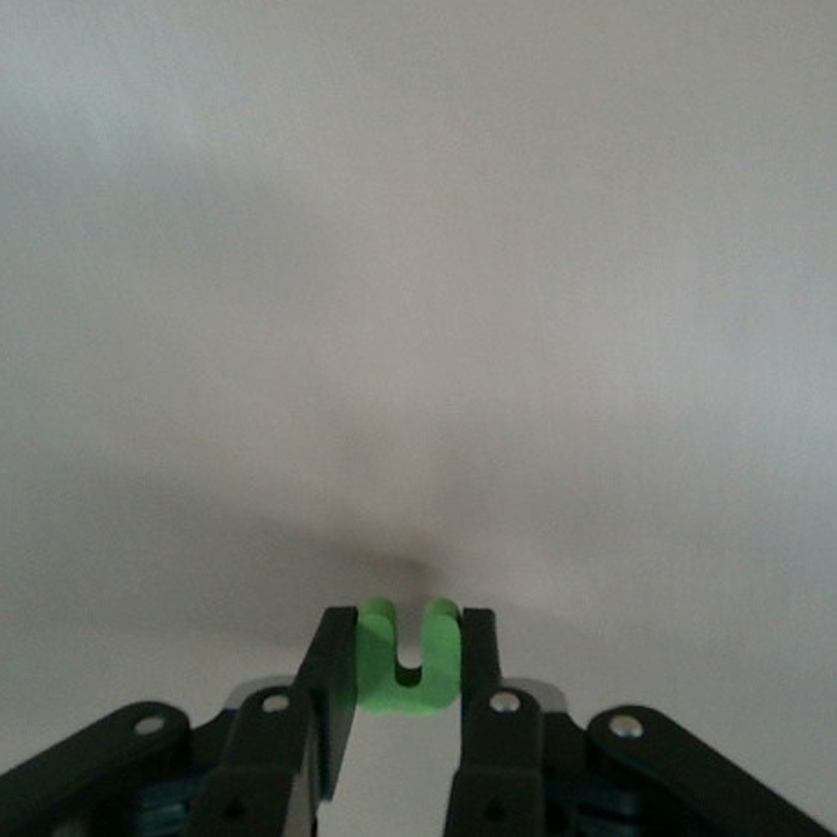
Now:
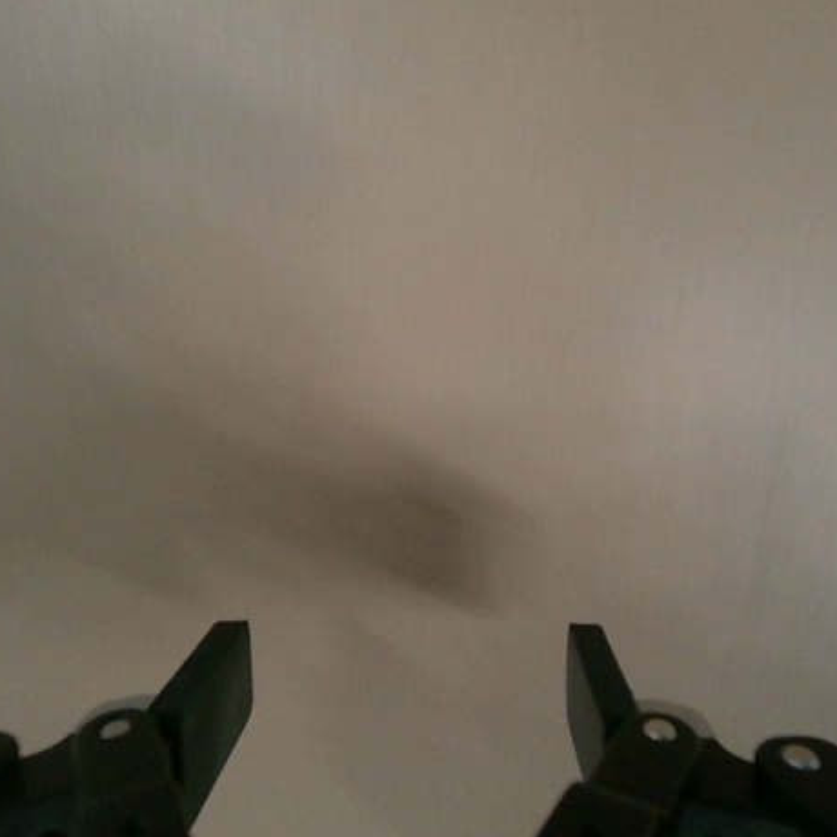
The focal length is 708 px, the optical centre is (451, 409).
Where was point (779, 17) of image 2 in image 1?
[315, 33]
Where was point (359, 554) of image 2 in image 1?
[9, 658]
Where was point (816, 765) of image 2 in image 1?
on the gripper
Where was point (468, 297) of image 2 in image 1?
[58, 373]
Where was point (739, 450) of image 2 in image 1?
[387, 485]
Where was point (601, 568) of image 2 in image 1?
[271, 632]
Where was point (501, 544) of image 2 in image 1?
[158, 624]
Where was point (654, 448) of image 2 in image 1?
[295, 498]
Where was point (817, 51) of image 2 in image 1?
[365, 62]
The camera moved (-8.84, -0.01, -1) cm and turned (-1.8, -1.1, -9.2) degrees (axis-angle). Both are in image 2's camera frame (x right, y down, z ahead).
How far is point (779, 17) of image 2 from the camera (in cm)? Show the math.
Match in image 1: (315, 33)
Lens distortion: small
With the camera's turn undone = (315, 33) rotated by (1.8, 1.1, 9.2) degrees = (391, -11)
Disparity in x = 391 - 779 = -388 px
Pixels from centre = 391 - 451 = -60 px
Depth = (focal length * move right - pixels from centre * move ahead) / disparity = (708 * (-8.84) - (-60) * (-1)) / (-388) = (-6258.72 - 60) / (-388) = -6318.72 / (-388) = 16.3 cm
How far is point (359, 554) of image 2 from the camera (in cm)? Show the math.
Match in image 1: (9, 658)
Lens distortion: small
With the camera's turn undone = (9, 658) rotated by (1.8, 1.1, 9.2) degrees = (0, 560)
Disparity in x = 0 - 359 = -359 px
Pixels from centre = 0 - 451 = -451 px
Depth = (focal length * move right - pixels from centre * move ahead) / disparity = (708 * (-8.84) - (-451) * (-1)) / (-359) = (-6258.72 - 451) / (-359) = -6709.72 / (-359) = 18.7 cm
